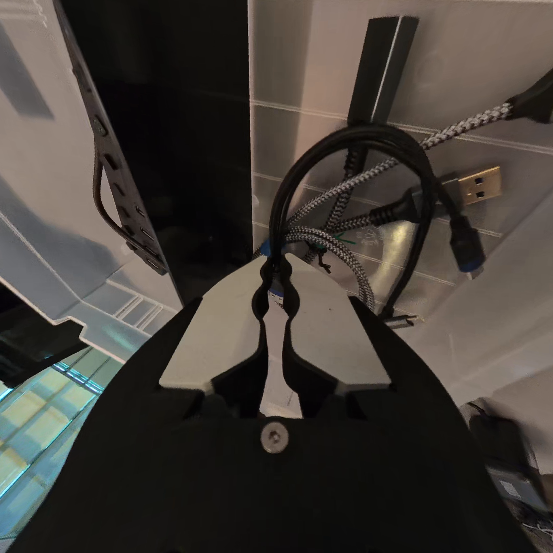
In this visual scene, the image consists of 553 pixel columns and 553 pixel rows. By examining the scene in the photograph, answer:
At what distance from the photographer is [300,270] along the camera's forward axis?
11.0 centimetres

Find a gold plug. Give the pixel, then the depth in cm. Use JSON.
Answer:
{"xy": [478, 185], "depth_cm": 9.3}

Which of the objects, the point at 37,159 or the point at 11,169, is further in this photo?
the point at 11,169

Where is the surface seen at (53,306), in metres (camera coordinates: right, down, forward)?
(-0.184, 0.024, 0.191)

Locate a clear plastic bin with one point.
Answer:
(329, 75)

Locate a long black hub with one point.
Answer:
(125, 191)

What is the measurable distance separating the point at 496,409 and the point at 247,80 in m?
0.383

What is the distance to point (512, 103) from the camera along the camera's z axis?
75 mm

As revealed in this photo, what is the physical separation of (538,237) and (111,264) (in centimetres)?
29.3

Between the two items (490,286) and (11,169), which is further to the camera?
(11,169)

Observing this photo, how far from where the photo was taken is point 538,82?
7.2cm

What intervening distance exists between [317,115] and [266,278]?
7.8 centimetres

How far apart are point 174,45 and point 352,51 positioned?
0.210 ft

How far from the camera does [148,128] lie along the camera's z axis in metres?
0.069

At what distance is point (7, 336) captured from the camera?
79.6 cm

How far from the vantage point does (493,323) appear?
0.333 feet

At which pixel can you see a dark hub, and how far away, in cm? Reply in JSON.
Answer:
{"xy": [380, 68], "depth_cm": 8.0}

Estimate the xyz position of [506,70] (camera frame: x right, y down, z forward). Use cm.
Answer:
(7.5, -6.7, 7.5)

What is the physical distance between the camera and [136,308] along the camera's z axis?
0.204 metres

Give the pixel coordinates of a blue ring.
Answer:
(471, 265)

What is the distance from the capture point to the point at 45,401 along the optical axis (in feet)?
13.420

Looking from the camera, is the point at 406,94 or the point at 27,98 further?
the point at 27,98
